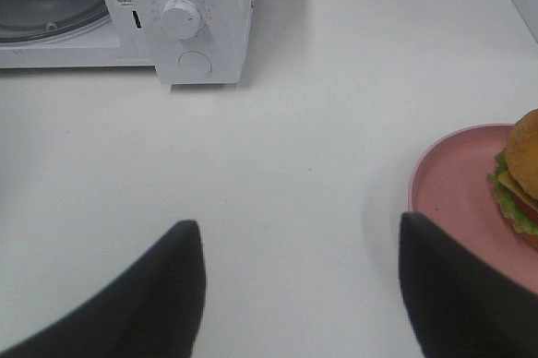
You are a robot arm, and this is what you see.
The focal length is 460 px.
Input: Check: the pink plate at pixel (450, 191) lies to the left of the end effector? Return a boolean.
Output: false
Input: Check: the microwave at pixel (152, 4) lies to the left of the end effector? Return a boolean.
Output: true
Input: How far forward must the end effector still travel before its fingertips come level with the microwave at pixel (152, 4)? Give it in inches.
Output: approximately 14.4 inches
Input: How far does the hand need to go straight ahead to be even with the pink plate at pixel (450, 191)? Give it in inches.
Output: approximately 10.7 inches
